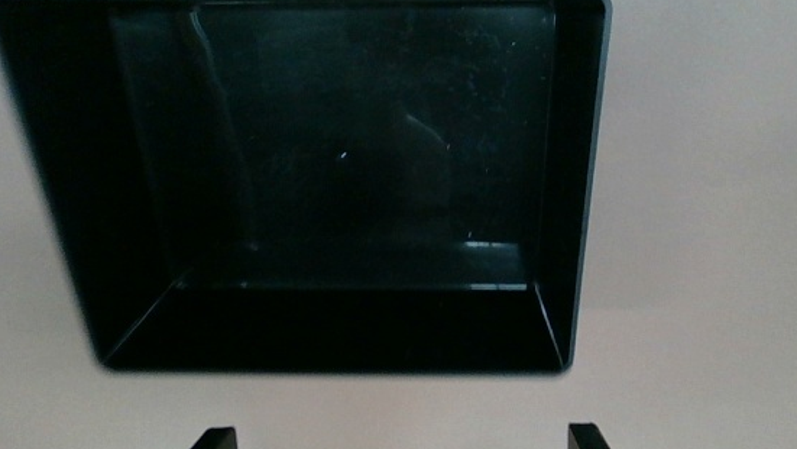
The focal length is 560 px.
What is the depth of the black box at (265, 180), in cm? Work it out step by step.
Physical span ≈ 33.0 cm
Opposite edges: (39, 180), (592, 180)
Span in pixels = 592 - 39 = 553 px
Distance = focal length · physical span / span in pixels = 560 · 33.0 / 553 = 33.4 cm
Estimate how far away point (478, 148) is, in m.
0.42
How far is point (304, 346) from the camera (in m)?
0.40
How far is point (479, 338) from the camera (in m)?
0.41
